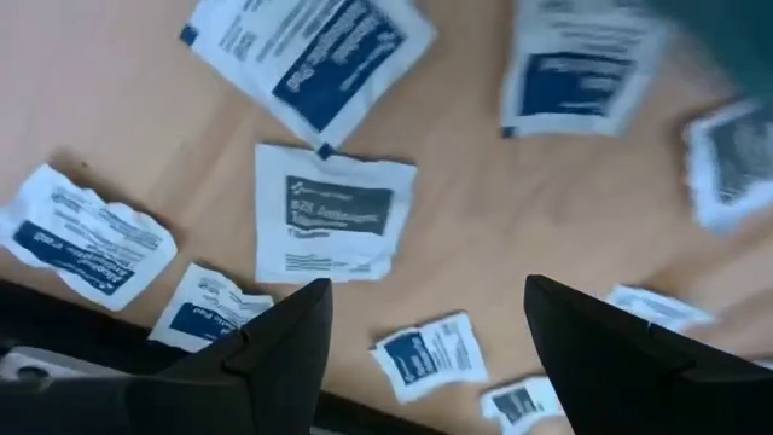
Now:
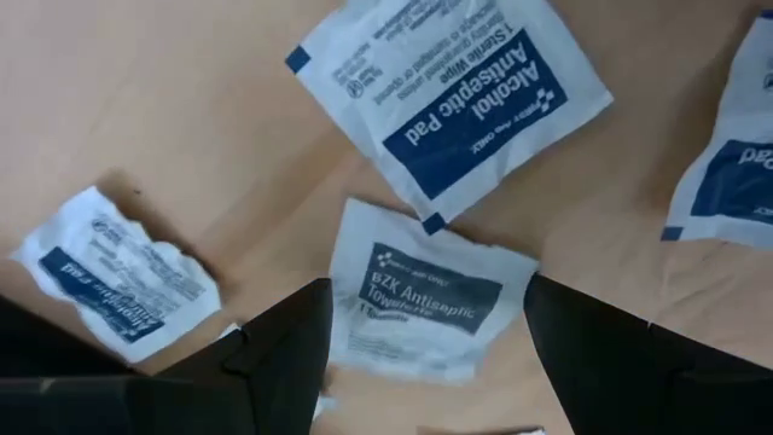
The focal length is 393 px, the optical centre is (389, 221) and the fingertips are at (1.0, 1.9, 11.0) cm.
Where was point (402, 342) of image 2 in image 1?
[329, 253]
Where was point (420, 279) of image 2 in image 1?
[329, 198]
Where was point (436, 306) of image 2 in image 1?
[348, 217]
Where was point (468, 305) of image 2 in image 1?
[372, 212]
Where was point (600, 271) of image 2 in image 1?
[467, 169]
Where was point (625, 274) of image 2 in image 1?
[485, 170]
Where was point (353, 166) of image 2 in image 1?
[254, 116]
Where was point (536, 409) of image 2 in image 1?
[452, 290]
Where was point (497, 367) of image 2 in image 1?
[408, 259]
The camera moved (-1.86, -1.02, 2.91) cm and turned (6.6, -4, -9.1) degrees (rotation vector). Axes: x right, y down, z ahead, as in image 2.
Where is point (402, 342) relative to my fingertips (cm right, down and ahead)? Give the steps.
Match in image 1: (329, 253)
Lens distortion: small
Without the rotation = (329, 253) rotated by (-6.6, 4, 9.1) degrees = (348, 291)
Disparity in x = 348 - 402 = -54 px
Pixels from centre = 348 - 389 = -41 px
Depth = (focal length × move right - pixels from centre × move ahead) / disparity = (393 × (-1.86) - (-41) × 2.91) / (-54) = (-730.98 - (-119.31)) / (-54) = -611.67 / (-54) = 11.3 cm
Right of the camera = (x - centre x) × depth / focal length = (402 - 389) × 11.3 / 393 = 0.4 cm
Down from the camera = (y - centre y) × depth / focal length = (342 - 221) × 11.3 / 393 = 3.5 cm
From the fingertips = (right, down, depth) - fingertips = (0.4, 3.5, 11.3) - (1.0, 1.9, 11.0) = (-0.6, 1.6, 0.3) cm
Would closing now pinch that exact spot? maybe
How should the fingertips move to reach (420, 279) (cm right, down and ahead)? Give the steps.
Match in image 1: (329, 198)
Lens distortion: small
Without the rotation = (329, 198) rotated by (-6.6, 4, 9.1) degrees = (358, 236)
Disparity in x = 358 - 420 = -62 px
Pixels from centre = 358 - 389 = -31 px
Depth = (focal length × move right - pixels from centre × move ahead) / disparity = (393 × (-1.86) - (-31) × 2.91) / (-62) = (-730.98 - (-90.21)) / (-62) = -640.77 / (-62) = 10.3 cm
Right of the camera = (x - centre x) × depth / focal length = (420 - 389) × 10.3 / 393 = 0.8 cm
Down from the camera = (y - centre y) × depth / focal length = (279 - 221) × 10.3 / 393 = 1.5 cm
From the fingertips = (right, down, depth) - fingertips = (0.8, 1.5, 10.3) - (1.0, 1.9, 11.0) = (-0.2, -0.4, -0.7) cm
Would closing now pinch that exact spot? yes
